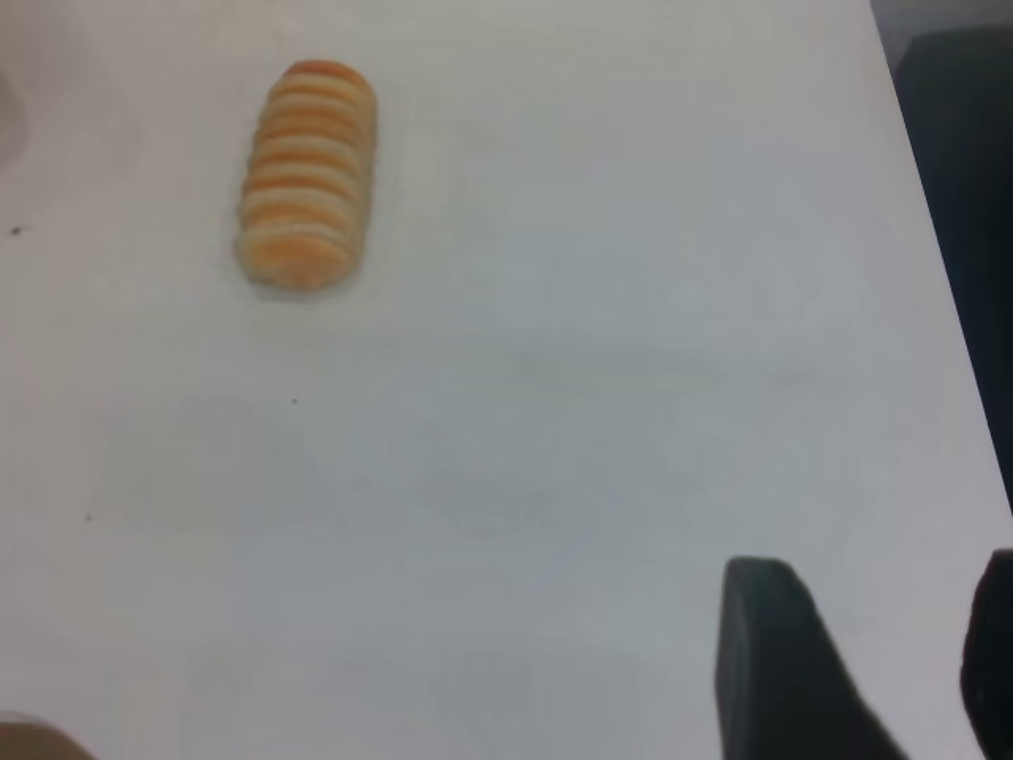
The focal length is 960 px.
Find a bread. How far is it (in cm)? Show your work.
Position in the image: (306, 176)
Edges: (248, 166), (373, 185)
Size in the image = √((373 - 248)² + (185 - 166)²) = 126 px
Physical size ≈ 6.6 cm
Depth = focal length · physical size / size in the image = 960 · 6.6 / 126 = 50.3 cm
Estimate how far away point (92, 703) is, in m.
0.395
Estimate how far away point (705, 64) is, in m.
0.630
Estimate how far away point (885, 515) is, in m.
0.477
